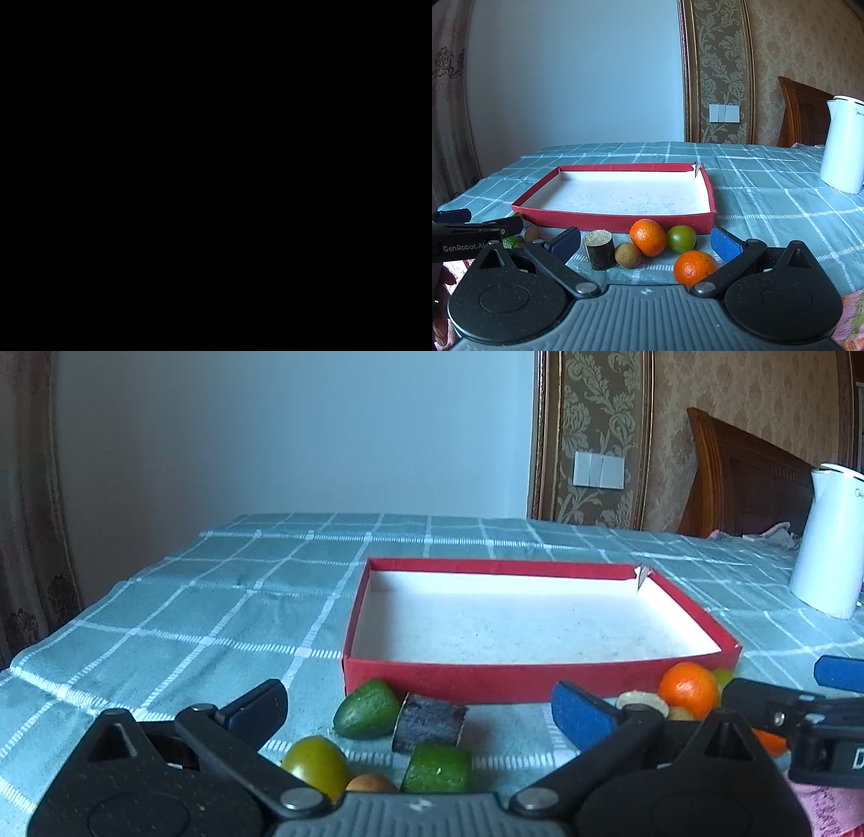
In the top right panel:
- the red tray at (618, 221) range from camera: 26 centimetres
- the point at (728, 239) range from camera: 10 centimetres
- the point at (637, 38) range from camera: 79 centimetres
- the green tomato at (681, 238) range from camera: 22 centimetres
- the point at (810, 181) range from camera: 38 centimetres
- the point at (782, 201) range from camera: 31 centimetres
